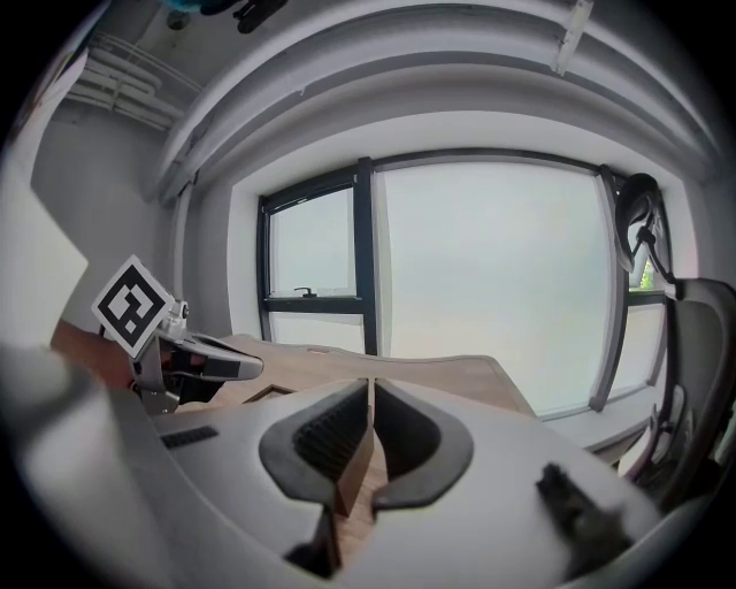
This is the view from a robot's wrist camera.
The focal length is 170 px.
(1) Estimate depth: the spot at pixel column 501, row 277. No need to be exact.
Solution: 82 centimetres.
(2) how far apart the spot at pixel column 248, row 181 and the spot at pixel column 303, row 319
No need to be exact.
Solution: 109 centimetres.
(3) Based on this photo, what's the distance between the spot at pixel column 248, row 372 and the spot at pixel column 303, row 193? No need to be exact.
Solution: 129 centimetres.
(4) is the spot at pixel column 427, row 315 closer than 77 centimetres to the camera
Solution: No.
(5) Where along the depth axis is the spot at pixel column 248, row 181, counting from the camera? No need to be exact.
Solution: 96 centimetres.
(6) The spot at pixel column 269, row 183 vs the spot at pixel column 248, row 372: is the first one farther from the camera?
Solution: Yes.
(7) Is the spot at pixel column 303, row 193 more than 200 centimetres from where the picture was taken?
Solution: No.
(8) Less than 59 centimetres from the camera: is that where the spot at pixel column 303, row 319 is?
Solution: No.
